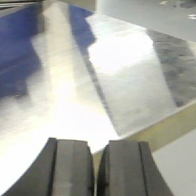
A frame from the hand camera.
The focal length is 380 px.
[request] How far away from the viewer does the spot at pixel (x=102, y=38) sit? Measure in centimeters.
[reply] It's roughly 61.8 cm from the lens.
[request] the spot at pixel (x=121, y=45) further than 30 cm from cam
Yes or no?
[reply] yes
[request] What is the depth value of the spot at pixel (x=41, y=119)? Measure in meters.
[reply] 0.392 m from the camera.
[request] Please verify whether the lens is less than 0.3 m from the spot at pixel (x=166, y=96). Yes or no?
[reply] no
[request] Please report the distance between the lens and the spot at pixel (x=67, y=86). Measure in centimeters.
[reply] That's 46.1 cm.
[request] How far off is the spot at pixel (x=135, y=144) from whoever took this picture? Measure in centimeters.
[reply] The camera is 11.4 cm from the spot at pixel (x=135, y=144).
